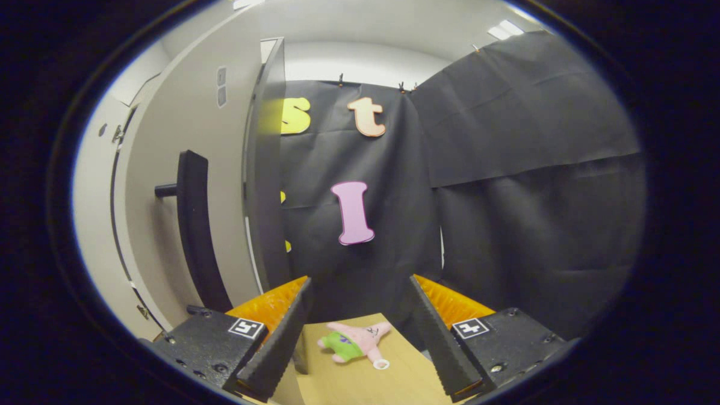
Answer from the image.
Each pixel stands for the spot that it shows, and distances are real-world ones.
Q: For the log: distance between pixel column 372, row 303 and pixel column 343, row 63?
A: I get 63.0 in.
Q: Depth comparison between pixel column 343, row 63 and pixel column 377, row 348: which is farther?
A: Pixel column 343, row 63, it's more distant.
Q: camera to pixel column 487, row 82 distance pls
A: The camera is 20.6 in from pixel column 487, row 82.
Q: What distance is there between pixel column 400, row 86 and pixel column 425, row 204?
A: That's roughly 33.9 in.
Q: Which one is more distant from the lens: pixel column 372, row 303 or pixel column 400, row 86?
A: Pixel column 400, row 86 lies farther out.
Q: Work out how far pixel column 391, row 280 is from pixel column 487, row 82.
A: approx 44.9 in
